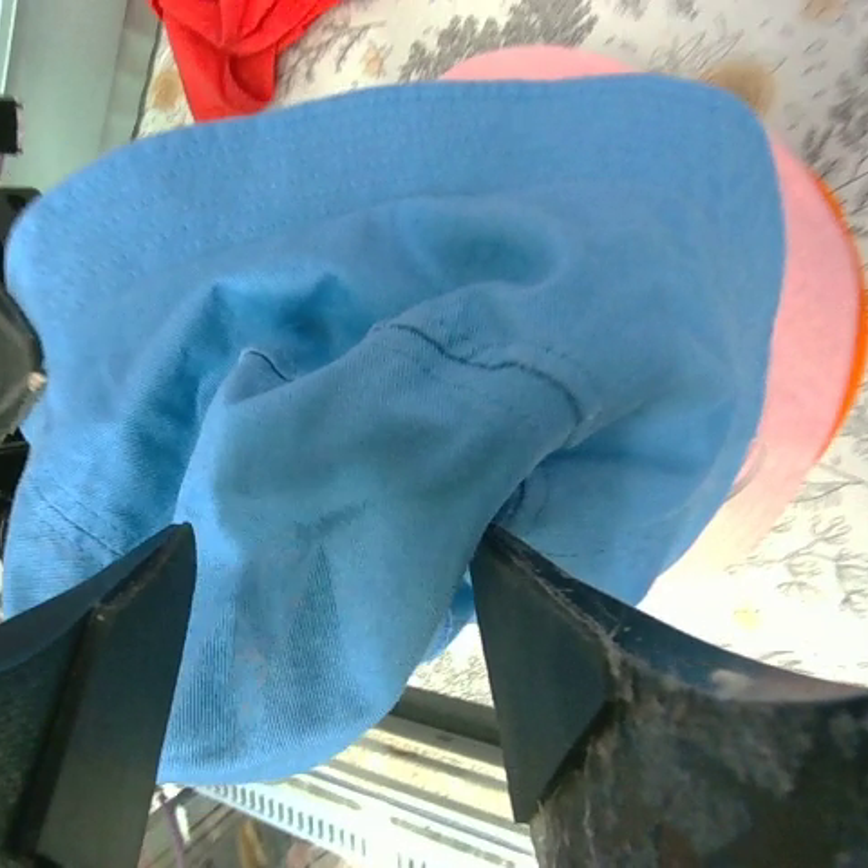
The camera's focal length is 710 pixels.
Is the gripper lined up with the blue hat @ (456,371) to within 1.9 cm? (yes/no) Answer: no
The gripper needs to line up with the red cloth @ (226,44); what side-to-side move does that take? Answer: left by 7.3 cm
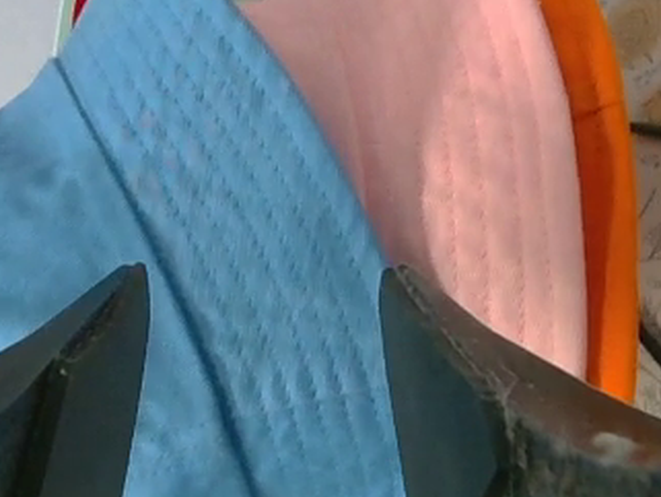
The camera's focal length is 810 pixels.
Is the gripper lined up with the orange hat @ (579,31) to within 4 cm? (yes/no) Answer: no
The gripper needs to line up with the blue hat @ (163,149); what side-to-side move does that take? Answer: left by 2.6 cm
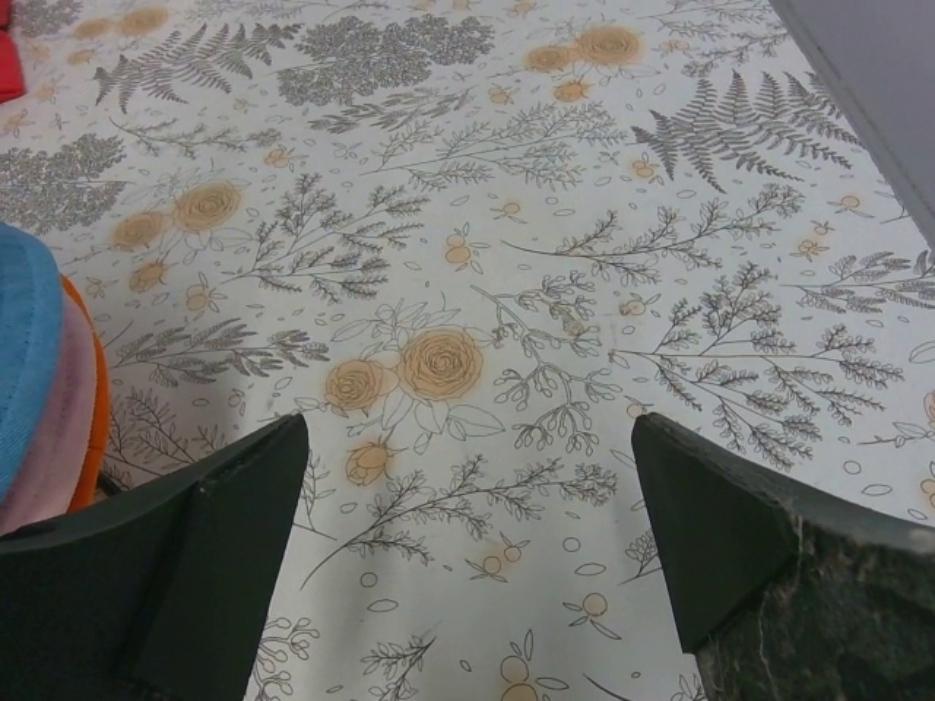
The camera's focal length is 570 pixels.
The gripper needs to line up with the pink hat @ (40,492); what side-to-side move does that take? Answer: left by 11.0 cm
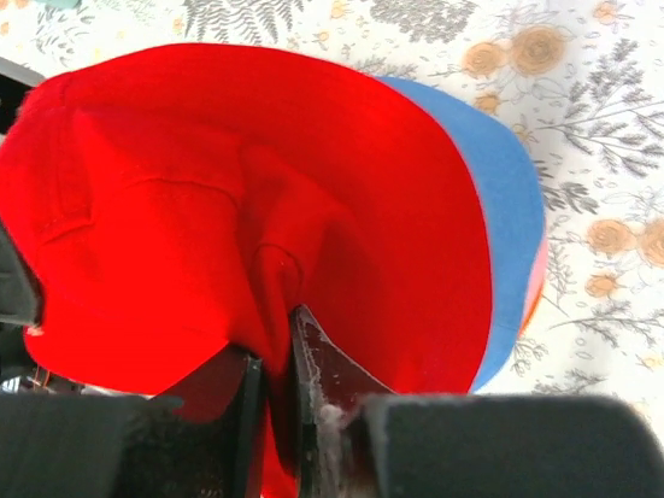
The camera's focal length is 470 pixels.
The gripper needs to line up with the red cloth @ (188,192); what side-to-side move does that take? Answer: left by 2.4 cm
